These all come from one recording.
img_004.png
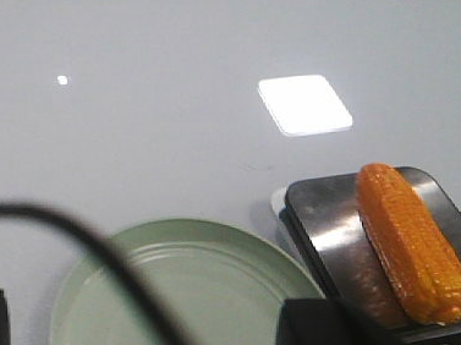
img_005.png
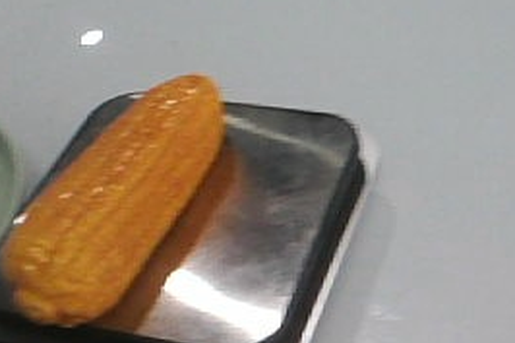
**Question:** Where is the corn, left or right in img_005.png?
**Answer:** left

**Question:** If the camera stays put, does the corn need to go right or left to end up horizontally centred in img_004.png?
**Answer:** left

